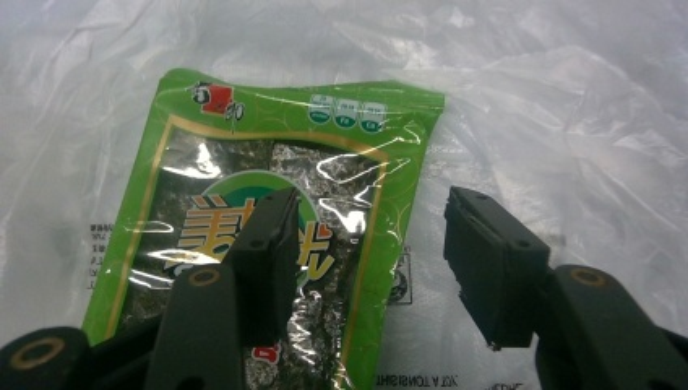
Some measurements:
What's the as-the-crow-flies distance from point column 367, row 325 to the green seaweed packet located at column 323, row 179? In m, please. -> The 3D distance between point column 367, row 325 and the green seaweed packet located at column 323, row 179 comes to 0.053 meters.
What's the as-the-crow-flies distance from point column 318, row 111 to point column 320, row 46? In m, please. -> The 3D distance between point column 318, row 111 and point column 320, row 46 comes to 0.046 meters.
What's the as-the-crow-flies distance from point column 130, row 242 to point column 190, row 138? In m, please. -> The 3D distance between point column 130, row 242 and point column 190, row 138 comes to 0.043 meters.
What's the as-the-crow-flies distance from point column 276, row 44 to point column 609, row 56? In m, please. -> The 3D distance between point column 276, row 44 and point column 609, row 56 comes to 0.133 meters.
